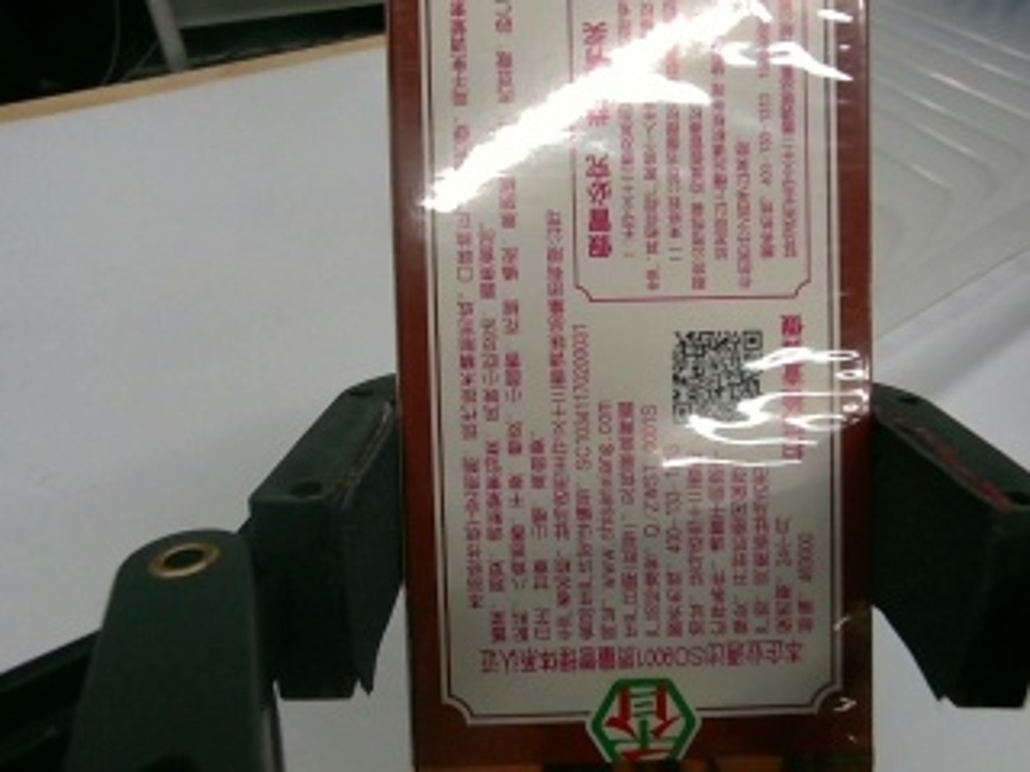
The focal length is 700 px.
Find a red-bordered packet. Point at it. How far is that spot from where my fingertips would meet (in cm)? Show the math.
Where the fingertips would meet: pixel (616, 433), depth ≈ 11.4 cm
Red-bordered packet: pixel (629, 139), depth ≈ 7.6 cm
Forward = object depth - fingertip depth = 7.6 - 11.4 = -3.8 cm
Right of the fingertips ≈ -0.2 cm
Down from the fingertips ≈ -3.4 cm
Straight-line distance = √(forward² + right² + down²) = √((-3.8)² + (-0.2)² + (-3.4)²) = 5.1 cm
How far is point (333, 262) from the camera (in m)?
0.281
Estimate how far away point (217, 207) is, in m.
0.301
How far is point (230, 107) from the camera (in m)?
0.359
